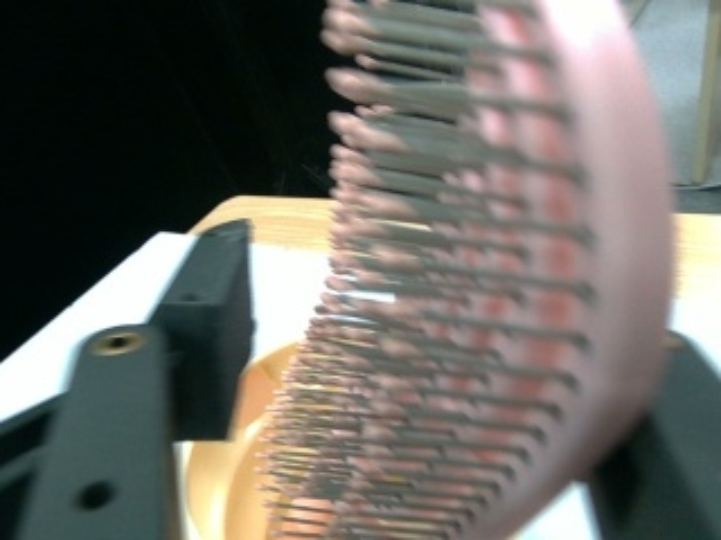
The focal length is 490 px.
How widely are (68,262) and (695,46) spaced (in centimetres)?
234.8

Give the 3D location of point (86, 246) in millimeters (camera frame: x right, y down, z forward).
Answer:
(-620, -53, 1056)

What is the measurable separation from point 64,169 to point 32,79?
7.21 inches

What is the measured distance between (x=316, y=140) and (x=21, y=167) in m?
0.75

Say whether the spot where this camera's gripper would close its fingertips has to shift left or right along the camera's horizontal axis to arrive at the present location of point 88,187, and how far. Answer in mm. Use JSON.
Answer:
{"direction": "left", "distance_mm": 604}

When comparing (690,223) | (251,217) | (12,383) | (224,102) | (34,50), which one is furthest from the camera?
(224,102)

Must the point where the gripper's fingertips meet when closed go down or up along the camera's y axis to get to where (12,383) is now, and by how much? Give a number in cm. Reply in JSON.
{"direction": "down", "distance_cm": 9.0}

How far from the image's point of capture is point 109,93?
1.04 metres

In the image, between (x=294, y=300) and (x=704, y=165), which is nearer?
(x=294, y=300)

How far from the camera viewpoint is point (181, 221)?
1.23 metres

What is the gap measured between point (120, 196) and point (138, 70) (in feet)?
0.96

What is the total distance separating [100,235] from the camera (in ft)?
3.53

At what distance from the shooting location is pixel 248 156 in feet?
4.47

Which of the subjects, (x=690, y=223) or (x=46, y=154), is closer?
(x=690, y=223)

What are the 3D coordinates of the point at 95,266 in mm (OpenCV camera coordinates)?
(-611, -7, 1078)

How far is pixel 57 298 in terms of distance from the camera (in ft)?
3.37

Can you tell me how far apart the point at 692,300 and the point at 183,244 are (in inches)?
16.86

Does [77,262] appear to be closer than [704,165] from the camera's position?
Yes

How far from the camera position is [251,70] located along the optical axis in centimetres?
123.9

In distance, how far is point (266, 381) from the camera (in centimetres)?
18.4

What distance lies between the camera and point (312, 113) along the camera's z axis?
1.35 metres

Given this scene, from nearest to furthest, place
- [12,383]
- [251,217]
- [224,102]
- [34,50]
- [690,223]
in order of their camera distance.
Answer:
[690,223], [12,383], [251,217], [34,50], [224,102]

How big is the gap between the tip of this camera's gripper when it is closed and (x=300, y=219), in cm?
39.7

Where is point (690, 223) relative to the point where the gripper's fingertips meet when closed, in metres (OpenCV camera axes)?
(0.211, -0.038, 0.217)

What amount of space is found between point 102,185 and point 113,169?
0.04m

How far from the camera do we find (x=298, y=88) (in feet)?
4.29

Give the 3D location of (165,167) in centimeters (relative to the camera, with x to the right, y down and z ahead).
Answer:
(-48.2, -25.3, 117.1)
